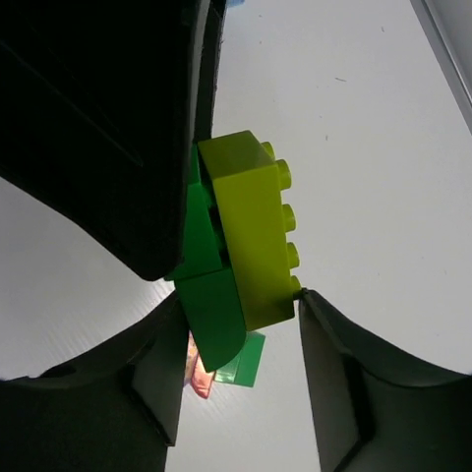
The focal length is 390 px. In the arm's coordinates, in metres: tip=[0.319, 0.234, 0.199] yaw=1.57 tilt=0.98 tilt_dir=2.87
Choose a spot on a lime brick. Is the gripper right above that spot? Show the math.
Lime brick: at (249, 226)
Where the gripper would land: (244, 297)
Offset right in the image: about -0.010 m
Offset up in the image: about 0.023 m
Image right, in the arm's axes = (cos(yaw), sin(yaw)) = (cos(1.57), sin(1.57)) = (0.001, 1.000)
Image up, in the arm's axes = (-sin(yaw), cos(yaw)) = (-1.000, 0.001)
Move = offset right * image right + offset up * image up = -0.010 * (0.001, 1.000) + 0.023 * (-1.000, 0.001) = (-0.023, -0.010) m
Target = tip + move = (0.319, 0.234) + (-0.023, -0.010) = (0.296, 0.224) m
Length of the move = sqrt((-0.023)^2 + (-0.010)^2) = 0.025 m
Lined up (within 0.02 m)? 0.025 >= 0.02, so no
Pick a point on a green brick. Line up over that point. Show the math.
Green brick: at (209, 314)
Where the gripper would land: (244, 297)
Offset right in the image: about -0.017 m
Offset up in the image: about -0.005 m
Image right, in the arm's axes = (cos(yaw), sin(yaw)) = (cos(1.57), sin(1.57)) = (0.001, 1.000)
Image up, in the arm's axes = (-sin(yaw), cos(yaw)) = (-1.000, 0.001)
Move = offset right * image right + offset up * image up = -0.017 * (0.001, 1.000) + (-0.005) * (-1.000, 0.001) = (0.005, -0.017) m
Target = tip + move = (0.319, 0.234) + (0.005, -0.017) = (0.324, 0.217) m
Length of the move = sqrt(0.005^2 + (-0.017)^2) = 0.018 m
Lined up to begin with (within 0.02 m)? 0.018 < 0.02, so yes
